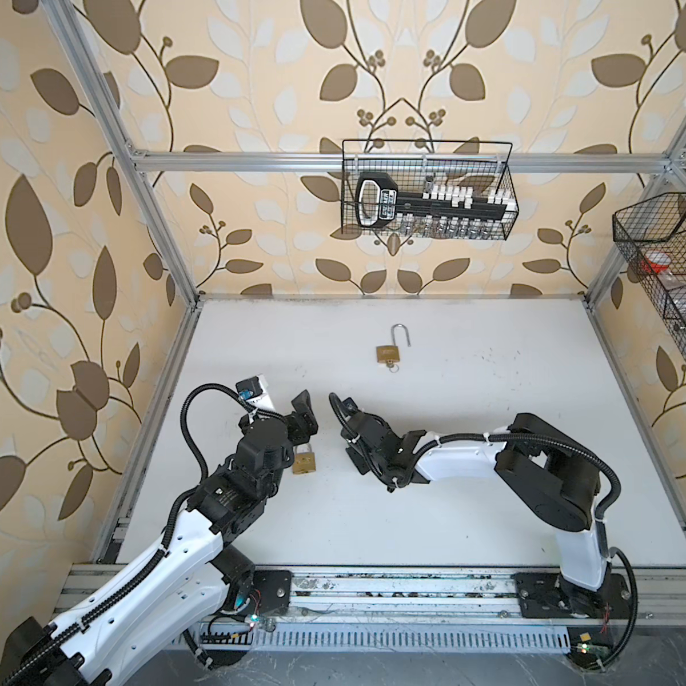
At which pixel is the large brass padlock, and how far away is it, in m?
(385, 352), 1.084 m
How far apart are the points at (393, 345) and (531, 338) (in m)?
0.372
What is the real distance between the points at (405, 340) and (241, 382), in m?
0.555
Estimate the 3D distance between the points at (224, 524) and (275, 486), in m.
0.100
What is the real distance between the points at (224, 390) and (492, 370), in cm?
67.3
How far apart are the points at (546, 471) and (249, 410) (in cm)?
42.8
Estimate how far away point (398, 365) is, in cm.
106.8
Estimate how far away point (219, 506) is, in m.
0.561
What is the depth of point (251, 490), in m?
0.591
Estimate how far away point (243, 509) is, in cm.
56.1
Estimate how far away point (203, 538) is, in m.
0.524
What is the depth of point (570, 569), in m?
0.620
